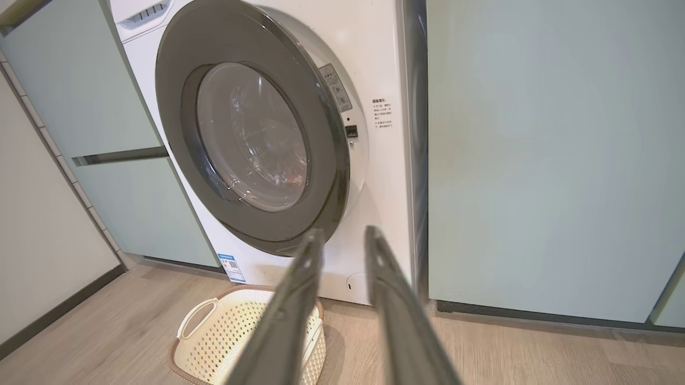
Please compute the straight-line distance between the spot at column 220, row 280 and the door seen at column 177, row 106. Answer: 25.3 inches
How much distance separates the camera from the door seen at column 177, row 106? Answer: 21.7 inches
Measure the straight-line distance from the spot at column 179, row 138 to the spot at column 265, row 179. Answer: 8.5 inches
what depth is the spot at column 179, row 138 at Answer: 23.4 inches
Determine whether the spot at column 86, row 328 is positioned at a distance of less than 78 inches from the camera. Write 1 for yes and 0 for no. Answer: 1
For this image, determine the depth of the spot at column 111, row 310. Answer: 35.2 inches
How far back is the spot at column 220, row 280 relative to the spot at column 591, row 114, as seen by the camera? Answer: 23.1 inches
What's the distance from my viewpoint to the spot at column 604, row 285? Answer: 18.2 inches
